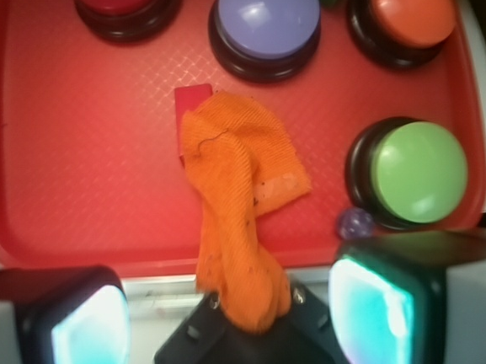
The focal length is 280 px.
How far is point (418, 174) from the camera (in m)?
0.19
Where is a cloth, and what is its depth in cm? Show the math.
Pixel: (245, 170)
Edges: (238, 96), (264, 331)
Apparent size = √((264 − 238)² + (331 − 96)²) = 236 px
Real size ≈ 16.5 cm
Depth = focal length × real size ÷ apparent size = 280 × 16.5 ÷ 236 = 19.6 cm
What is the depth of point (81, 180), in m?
0.23
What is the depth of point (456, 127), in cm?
22.3
